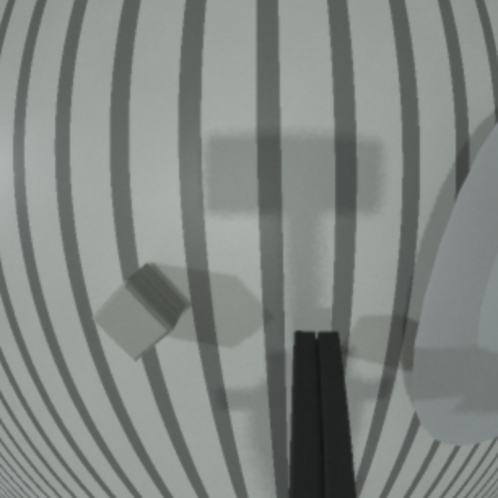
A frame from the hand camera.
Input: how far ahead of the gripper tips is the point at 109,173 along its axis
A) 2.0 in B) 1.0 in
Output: B)
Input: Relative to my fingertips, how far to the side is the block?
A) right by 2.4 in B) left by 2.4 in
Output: B)
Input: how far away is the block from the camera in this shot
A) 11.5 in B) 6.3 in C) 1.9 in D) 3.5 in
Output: D)
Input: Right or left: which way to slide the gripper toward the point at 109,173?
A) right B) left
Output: B)
